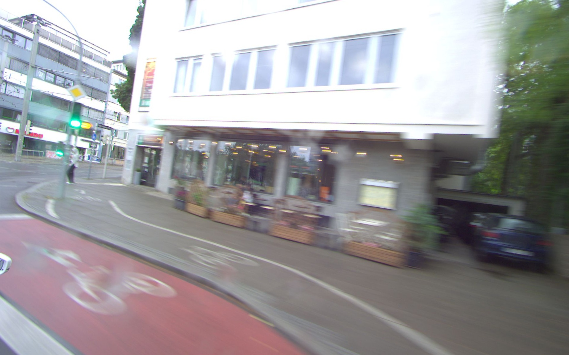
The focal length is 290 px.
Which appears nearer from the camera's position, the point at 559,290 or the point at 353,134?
the point at 559,290

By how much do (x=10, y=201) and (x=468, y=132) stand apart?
13120mm

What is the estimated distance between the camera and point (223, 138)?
45.1ft

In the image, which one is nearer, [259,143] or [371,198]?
[371,198]

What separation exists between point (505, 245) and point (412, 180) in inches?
123

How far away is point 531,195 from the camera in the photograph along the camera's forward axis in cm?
1389

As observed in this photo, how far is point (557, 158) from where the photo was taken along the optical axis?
10036 millimetres

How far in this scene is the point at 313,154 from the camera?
37.6ft

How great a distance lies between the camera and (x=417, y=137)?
8.51 metres

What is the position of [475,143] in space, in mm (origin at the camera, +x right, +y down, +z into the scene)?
(5630, -1188, 8691)

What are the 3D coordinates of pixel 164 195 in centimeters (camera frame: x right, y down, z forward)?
(-609, 50, 1469)

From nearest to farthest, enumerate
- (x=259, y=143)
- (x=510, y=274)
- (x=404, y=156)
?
(x=510, y=274)
(x=404, y=156)
(x=259, y=143)

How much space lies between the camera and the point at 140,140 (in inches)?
654

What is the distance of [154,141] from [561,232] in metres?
17.9

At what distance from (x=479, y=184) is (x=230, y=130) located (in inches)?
784

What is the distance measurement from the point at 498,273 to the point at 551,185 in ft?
18.6

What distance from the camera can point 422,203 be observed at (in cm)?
947

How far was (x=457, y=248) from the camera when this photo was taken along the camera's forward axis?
11567 mm

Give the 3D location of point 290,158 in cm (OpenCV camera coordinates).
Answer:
(20, -106, 1200)

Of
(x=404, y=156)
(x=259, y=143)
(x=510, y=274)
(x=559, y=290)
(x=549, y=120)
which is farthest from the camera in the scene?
(x=259, y=143)

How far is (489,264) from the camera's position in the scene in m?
8.96

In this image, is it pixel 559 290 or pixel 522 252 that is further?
pixel 522 252

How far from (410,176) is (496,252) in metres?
3.18
